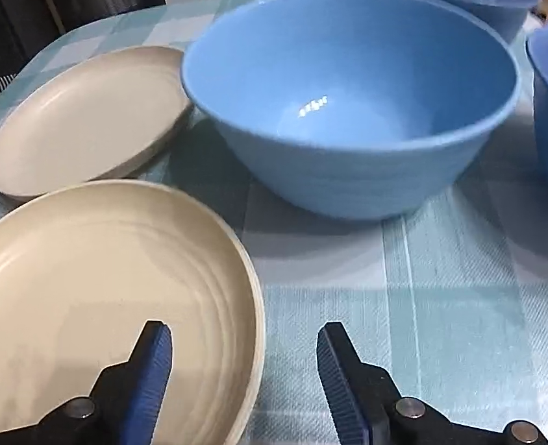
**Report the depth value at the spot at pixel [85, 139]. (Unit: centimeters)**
29.9

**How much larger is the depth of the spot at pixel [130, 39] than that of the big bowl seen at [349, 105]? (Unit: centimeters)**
16.1

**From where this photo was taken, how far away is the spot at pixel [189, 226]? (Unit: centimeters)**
20.2

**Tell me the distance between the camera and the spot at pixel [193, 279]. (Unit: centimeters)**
19.3

